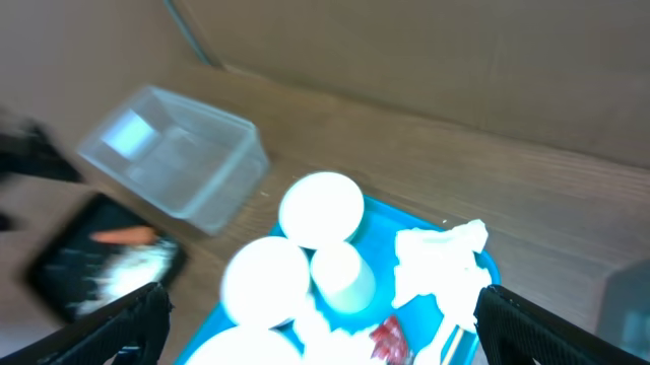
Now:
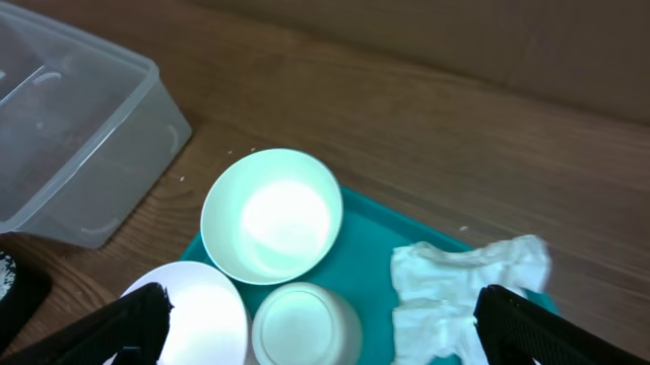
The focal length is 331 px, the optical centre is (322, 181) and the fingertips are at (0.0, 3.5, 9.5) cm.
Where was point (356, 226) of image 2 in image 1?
[374, 220]
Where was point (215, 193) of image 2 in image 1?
[286, 199]
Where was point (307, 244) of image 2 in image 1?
[342, 229]
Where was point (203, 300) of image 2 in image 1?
[282, 257]
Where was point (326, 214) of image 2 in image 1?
[354, 211]
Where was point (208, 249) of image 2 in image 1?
[284, 229]
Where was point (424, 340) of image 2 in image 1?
[411, 283]
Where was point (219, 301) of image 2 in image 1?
[291, 258]
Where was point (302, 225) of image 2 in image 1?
[339, 218]
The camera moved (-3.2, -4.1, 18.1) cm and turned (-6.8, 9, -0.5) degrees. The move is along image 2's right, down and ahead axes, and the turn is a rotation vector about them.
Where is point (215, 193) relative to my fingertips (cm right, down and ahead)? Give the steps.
Same point in image 1: (286, 199)
Lens distortion: small
Without the rotation = (286, 199) rotated by (6.8, -9, 0.5) degrees = (232, 159)
Parallax in y = 159 - 193 = -34 px
Pixels from centre = 159 - 181 = -22 px
Depth = (focal length · move down - pixels from centre · move ahead) / parallax = (331 · (-4.1) - (-22) · 18.1) / (-34) = (-1357.1 - (-398.2)) / (-34) = -958.9 / (-34) = 28.2 cm
Right of the camera = (x - centre x) · depth / focal length = (215 - 322) · 28.2 / 331 = -9.1 cm
Down from the camera = (y - centre y) · depth / focal length = (193 - 181) · 28.2 / 331 = 1.0 cm
Offset = (right, down, depth) - fingertips = (-9.1, 1.0, 28.2) - (0.0, 3.5, 9.5) = (-9.1, -2.5, 18.7) cm
Between the fingers? no
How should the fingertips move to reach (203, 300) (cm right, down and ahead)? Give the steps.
Same point in image 1: (282, 257)
Lens distortion: small
Without the rotation = (282, 257) rotated by (6.8, -9, 0.5) degrees = (229, 218)
Parallax in y = 218 - 300 = -82 px
Pixels from centre = 218 - 181 = 37 px
Depth = (focal length · move down - pixels from centre · move ahead) / parallax = (331 · (-4.1) - 37 · 18.1) / (-82) = (-1357.1 - 669.7) / (-82) = -2026.8 / (-82) = 24.7 cm
Right of the camera = (x - centre x) · depth / focal length = (203 - 322) · 24.7 / 331 = -8.9 cm
Down from the camera = (y - centre y) · depth / focal length = (300 - 181) · 24.7 / 331 = 8.9 cm
Offset = (right, down, depth) - fingertips = (-8.9, 8.9, 24.7) - (0.0, 3.5, 9.5) = (-8.9, 5.4, 15.2) cm
Between the fingers? no
